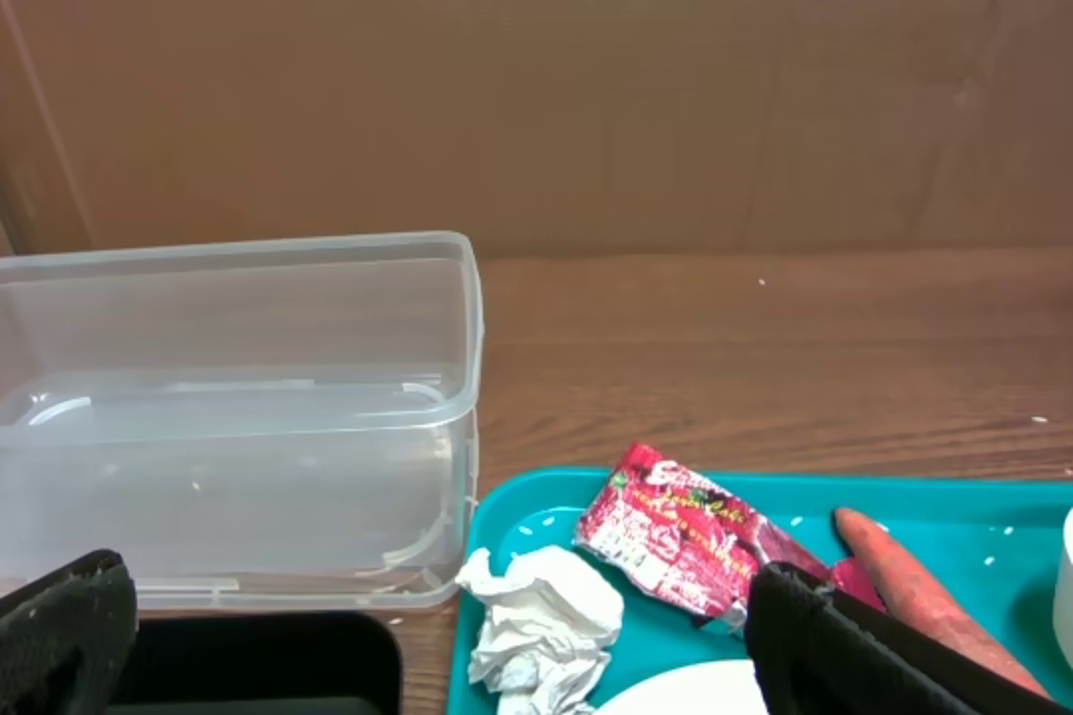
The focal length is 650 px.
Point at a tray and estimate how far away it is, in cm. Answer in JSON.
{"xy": [978, 527], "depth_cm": 30.2}
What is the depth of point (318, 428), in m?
0.24
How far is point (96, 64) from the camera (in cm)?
58.5
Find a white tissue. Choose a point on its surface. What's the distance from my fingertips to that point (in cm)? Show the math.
Where the fingertips would meet: at (436, 588), depth ≈ 9.5 cm
White tissue: at (553, 604), depth ≈ 24.5 cm
Ahead = object depth - fingertip depth = 24.5 - 9.5 = 15.0 cm
Right of the fingertips ≈ 4.3 cm
Down from the fingertips ≈ 6.0 cm
Straight-line distance = √(ahead² + right² + down²) = √(15.0² + 4.3² + 6.0²) = 16.7 cm
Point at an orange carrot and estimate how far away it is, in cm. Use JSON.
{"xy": [920, 602], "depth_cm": 24.8}
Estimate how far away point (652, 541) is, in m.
0.29
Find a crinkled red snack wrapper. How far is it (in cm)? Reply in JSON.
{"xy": [668, 525], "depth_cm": 29.2}
